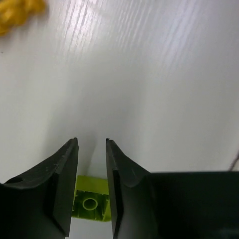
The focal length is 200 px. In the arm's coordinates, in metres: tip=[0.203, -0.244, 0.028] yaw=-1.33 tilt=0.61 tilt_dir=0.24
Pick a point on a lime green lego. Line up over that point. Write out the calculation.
Lime green lego: pixel (90, 205)
Going straight down, the gripper lands at: (92, 133)
Gap right in the picture ≈ -0.002 m
Gap up in the picture ≈ -0.062 m
Picture right, in the arm's axes = (cos(yaw), sin(yaw)) = (cos(-1.33), sin(-1.33)) = (0.238, -0.971)
Picture up, in the arm's axes = (-sin(yaw), cos(yaw)) = (0.971, 0.238)
Move = gap right · picture right + gap up · picture up = -0.002 · (0.238, -0.971) + (-0.062) · (0.971, 0.238) = (-0.061, -0.013) m
Goal = tip + move = (0.203, -0.244) + (-0.061, -0.013) = (0.142, -0.257) m
Distance to move = √((-0.061)² + (-0.013)²) = 0.062 m
Lined up to begin with (within 0.02 m)? 0.062 ≥ 0.02, so no
